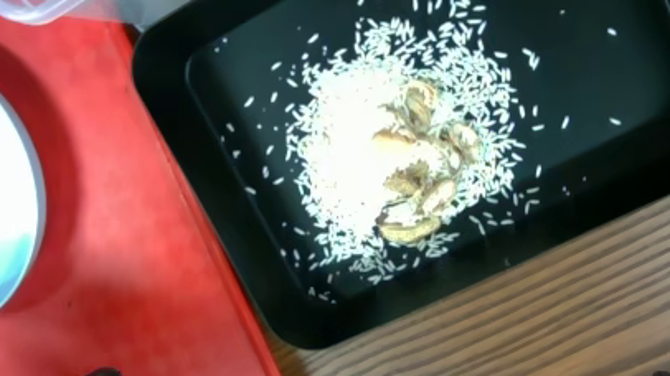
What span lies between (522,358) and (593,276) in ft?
0.210

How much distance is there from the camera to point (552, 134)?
0.278 m

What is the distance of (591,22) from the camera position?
0.871 feet

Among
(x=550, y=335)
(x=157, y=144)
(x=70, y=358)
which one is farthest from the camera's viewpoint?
(x=70, y=358)

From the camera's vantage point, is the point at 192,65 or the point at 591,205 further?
the point at 192,65

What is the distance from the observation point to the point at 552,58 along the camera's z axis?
0.272 metres

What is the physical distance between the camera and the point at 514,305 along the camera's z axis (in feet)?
0.985

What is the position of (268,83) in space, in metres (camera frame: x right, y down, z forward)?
(-0.036, -0.058, 0.303)

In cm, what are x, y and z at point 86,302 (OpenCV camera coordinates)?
(-15.5, 7.2, 34.9)

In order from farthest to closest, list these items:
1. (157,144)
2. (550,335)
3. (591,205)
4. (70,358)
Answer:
(70,358) > (157,144) > (550,335) > (591,205)

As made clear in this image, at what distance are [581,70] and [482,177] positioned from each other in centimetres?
7.6

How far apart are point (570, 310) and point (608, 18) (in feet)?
0.527

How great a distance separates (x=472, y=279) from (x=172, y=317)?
187 mm

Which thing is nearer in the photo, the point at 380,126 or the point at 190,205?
the point at 380,126

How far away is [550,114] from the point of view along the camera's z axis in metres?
0.277

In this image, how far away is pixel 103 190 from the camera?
333mm

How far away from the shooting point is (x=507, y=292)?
11.80 inches

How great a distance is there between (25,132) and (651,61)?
347 mm

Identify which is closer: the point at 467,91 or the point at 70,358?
the point at 467,91

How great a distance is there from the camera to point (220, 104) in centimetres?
31.0

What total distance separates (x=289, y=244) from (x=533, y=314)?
148 millimetres

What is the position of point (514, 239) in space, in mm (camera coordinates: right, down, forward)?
(98, 29, 286)

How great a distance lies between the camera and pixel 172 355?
1.130ft
